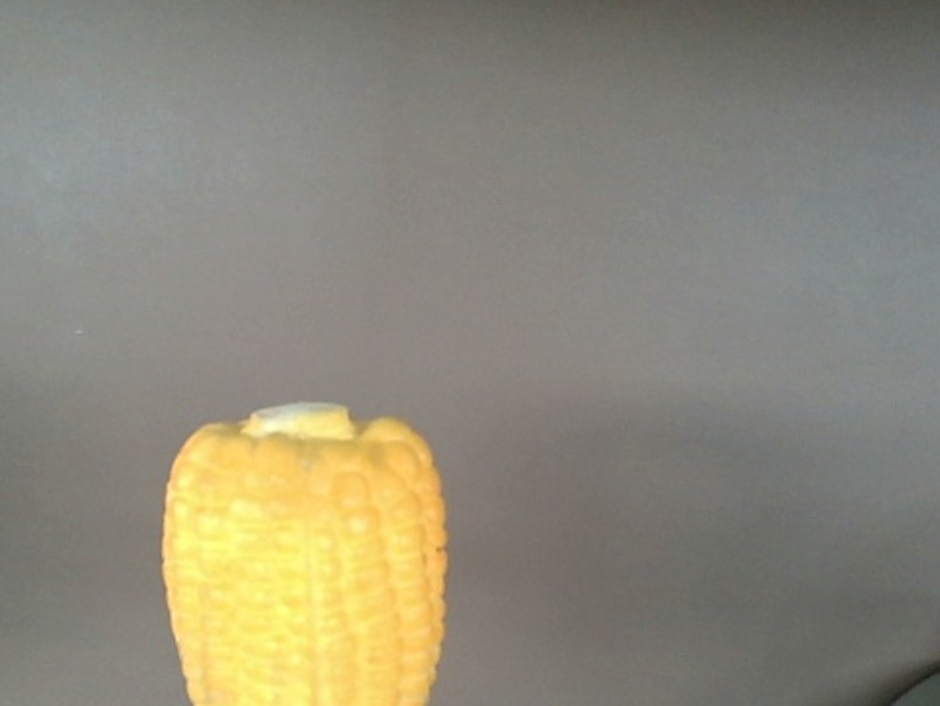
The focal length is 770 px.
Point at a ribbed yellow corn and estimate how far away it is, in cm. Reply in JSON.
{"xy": [306, 559], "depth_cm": 12.0}
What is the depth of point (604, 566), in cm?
50.4
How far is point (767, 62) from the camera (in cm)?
42.3
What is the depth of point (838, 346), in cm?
46.1
